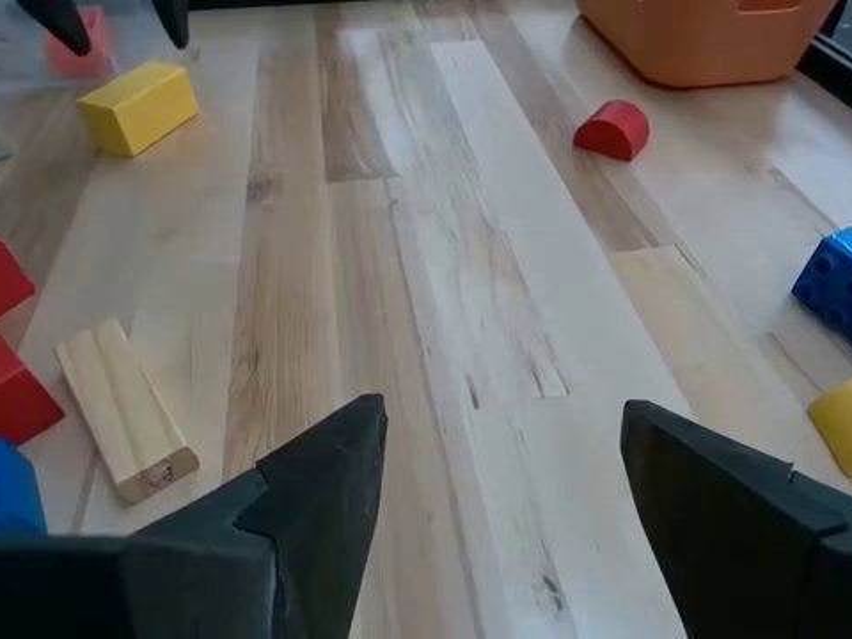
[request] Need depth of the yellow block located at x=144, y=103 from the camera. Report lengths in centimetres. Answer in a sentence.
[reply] The depth of the yellow block located at x=144, y=103 is 33.3 cm.
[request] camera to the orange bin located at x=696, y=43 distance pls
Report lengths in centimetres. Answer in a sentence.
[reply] Looking through the camera, the orange bin located at x=696, y=43 is about 37.5 cm away.
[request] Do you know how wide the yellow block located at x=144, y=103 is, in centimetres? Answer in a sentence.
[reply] From the image, the width of the yellow block located at x=144, y=103 is estimated at 4.0 cm.
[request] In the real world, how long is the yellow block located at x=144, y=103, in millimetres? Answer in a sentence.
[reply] Measured along its longest side, the yellow block located at x=144, y=103 is about 65 mm.
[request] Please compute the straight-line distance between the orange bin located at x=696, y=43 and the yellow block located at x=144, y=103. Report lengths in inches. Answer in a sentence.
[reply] The segment joining the orange bin located at x=696, y=43 and the yellow block located at x=144, y=103 has a length of 13.6 in.
